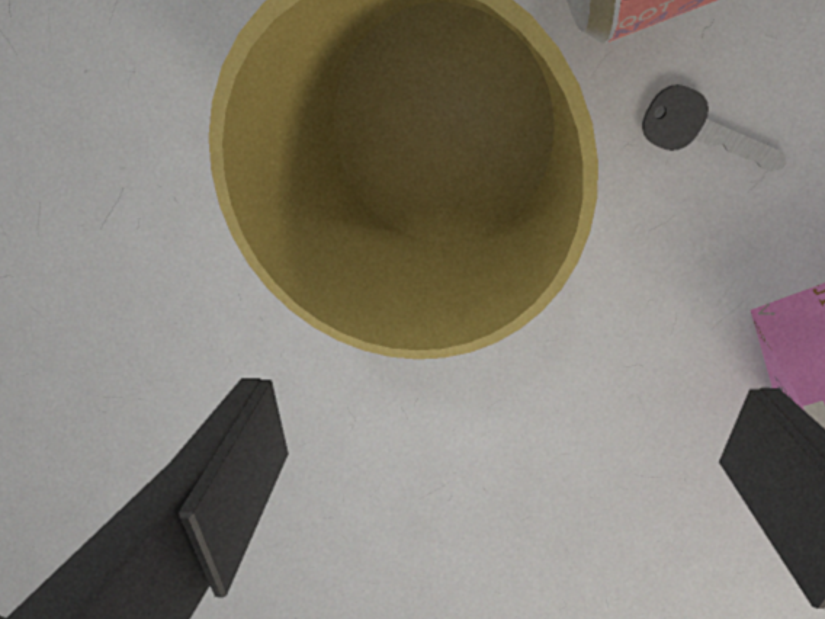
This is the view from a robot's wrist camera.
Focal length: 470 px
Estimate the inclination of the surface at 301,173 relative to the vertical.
around 0°
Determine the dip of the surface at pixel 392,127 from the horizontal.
around 0°
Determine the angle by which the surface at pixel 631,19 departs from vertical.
around 22°
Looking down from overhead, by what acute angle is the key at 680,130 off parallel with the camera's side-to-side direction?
around 17°
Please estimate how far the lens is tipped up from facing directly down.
around 31°
